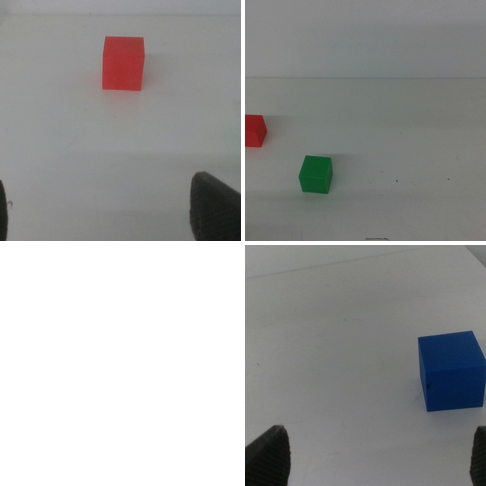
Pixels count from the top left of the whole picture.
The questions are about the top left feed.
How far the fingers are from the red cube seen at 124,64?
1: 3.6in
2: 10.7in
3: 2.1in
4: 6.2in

2

